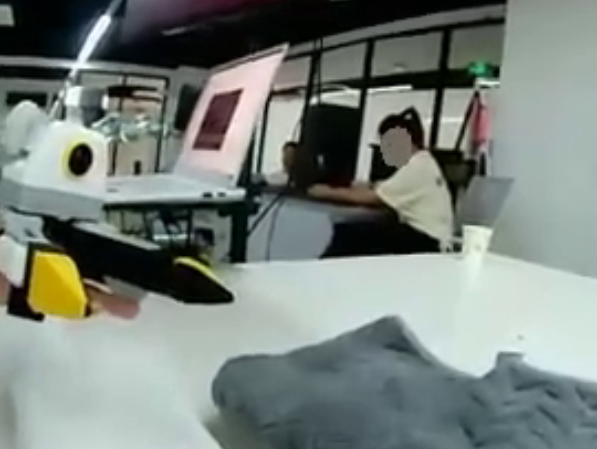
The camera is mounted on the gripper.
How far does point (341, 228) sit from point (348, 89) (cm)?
286.4 cm
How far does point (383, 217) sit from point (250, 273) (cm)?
159.3 cm
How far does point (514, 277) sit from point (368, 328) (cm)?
63.2 cm
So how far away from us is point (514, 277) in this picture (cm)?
87.0 cm
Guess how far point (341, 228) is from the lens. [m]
2.275 m
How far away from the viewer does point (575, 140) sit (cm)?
234.3 cm
